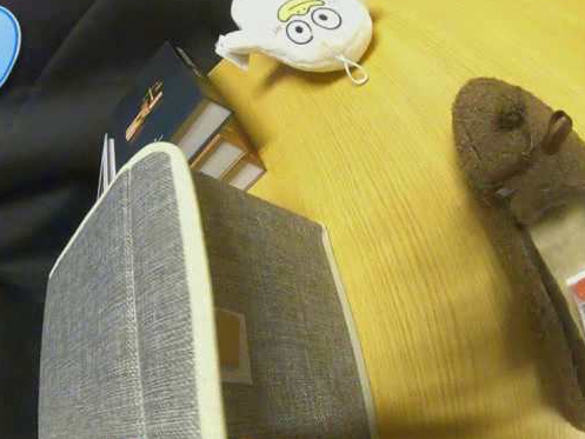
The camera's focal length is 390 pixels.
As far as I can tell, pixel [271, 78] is 20 inches from the camera.
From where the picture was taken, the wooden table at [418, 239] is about 12 inches away.
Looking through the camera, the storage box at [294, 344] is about 9 inches away.
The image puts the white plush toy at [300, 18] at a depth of 14 inches.
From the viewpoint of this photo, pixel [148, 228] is 7 inches away.
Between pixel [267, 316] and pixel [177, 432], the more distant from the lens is pixel [267, 316].
